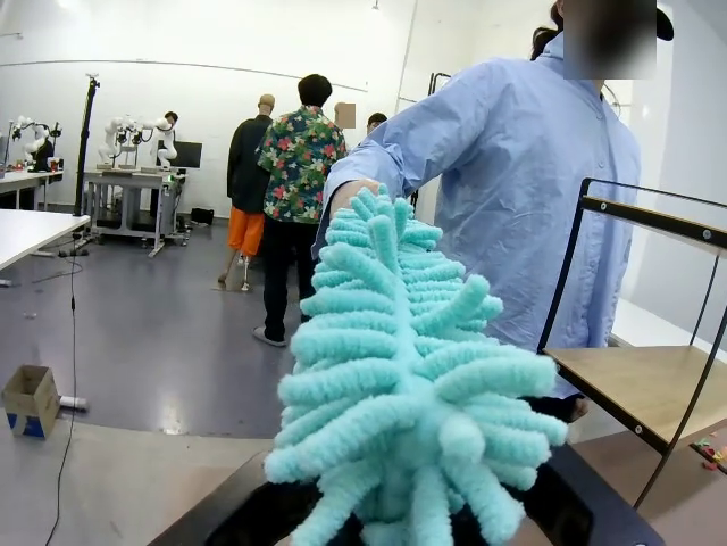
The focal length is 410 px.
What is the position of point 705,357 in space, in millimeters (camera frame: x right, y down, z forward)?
(535, 102, 498)

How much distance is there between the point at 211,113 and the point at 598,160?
20.437 ft

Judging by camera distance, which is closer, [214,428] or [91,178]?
[214,428]

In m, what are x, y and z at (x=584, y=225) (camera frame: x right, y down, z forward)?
(0.369, -0.119, 0.642)

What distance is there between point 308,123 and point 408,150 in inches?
80.41

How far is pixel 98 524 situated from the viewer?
1137 millimetres

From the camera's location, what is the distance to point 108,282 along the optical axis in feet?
11.41

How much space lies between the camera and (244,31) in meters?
5.11

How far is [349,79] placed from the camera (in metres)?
5.69

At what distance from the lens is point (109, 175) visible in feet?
13.40

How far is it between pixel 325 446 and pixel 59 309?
145.45 inches

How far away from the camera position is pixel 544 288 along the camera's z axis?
635 mm

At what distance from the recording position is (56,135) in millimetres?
4937

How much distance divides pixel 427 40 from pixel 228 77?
314.5cm

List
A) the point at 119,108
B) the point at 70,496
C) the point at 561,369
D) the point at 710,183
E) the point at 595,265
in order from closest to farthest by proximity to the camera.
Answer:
the point at 561,369 → the point at 595,265 → the point at 70,496 → the point at 710,183 → the point at 119,108

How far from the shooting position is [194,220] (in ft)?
20.09

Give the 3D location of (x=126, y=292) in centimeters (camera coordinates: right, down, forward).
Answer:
(-228.0, -1.2, 334.9)

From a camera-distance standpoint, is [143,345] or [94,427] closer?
[94,427]

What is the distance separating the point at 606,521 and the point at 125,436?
2134 millimetres

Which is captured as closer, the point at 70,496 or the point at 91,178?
the point at 70,496

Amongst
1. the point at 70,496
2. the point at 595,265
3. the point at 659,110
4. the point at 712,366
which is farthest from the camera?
the point at 659,110

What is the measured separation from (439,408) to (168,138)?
557.4cm

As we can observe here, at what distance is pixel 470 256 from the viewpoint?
65.0 cm
